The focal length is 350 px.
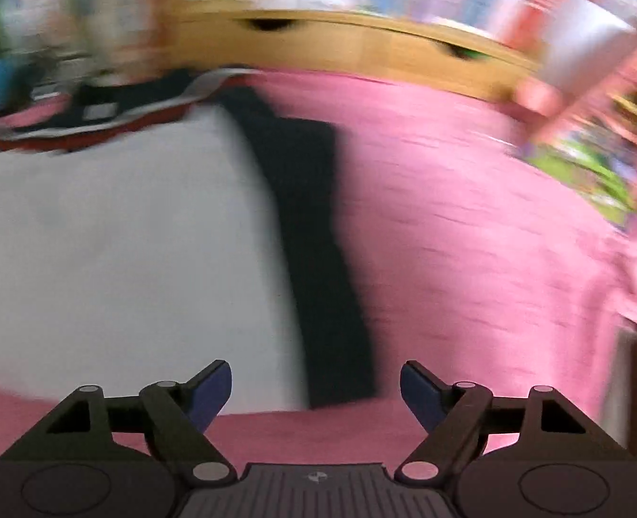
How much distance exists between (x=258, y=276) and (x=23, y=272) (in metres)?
0.165

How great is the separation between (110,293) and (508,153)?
0.358m

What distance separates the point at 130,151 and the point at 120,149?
0.012m

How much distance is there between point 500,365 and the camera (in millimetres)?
189

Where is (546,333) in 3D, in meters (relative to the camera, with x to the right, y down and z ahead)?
(0.157, 0.048, 0.205)

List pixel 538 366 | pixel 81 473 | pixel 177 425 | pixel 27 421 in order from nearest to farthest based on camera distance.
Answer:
pixel 81 473, pixel 177 425, pixel 27 421, pixel 538 366

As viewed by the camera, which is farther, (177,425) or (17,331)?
(17,331)

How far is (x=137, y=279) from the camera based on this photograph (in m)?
0.187

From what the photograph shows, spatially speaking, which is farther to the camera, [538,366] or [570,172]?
[570,172]

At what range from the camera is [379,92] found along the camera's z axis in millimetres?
340

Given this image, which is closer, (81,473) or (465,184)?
(81,473)

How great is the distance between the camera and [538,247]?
247mm

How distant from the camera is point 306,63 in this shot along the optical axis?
36.3 cm

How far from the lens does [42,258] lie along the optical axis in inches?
7.32

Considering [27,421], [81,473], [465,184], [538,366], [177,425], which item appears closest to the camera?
[81,473]

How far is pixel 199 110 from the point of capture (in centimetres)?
28.0

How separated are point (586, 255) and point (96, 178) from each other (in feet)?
1.348

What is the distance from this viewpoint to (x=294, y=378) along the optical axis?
16.9 cm

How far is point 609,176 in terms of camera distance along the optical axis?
291 millimetres

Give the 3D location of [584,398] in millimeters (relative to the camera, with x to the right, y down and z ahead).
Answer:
(183, 92, 179)

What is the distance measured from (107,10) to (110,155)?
0.877 feet

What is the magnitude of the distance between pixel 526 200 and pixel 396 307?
17.6 cm

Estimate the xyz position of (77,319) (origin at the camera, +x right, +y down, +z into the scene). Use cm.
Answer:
(-13.6, 3.2, 16.6)
